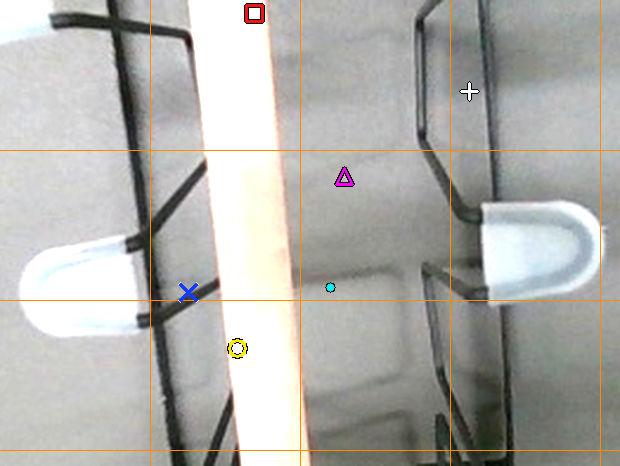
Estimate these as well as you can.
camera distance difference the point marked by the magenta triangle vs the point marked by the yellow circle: 6.8 inches
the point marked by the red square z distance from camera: 6.4 inches
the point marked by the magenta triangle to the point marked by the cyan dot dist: 1.7 inches
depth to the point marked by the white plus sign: 13.2 inches
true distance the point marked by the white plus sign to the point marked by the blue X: 5.0 inches
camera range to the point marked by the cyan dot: 13.7 inches
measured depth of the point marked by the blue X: 13.8 inches
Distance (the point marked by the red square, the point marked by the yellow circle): 2.4 inches
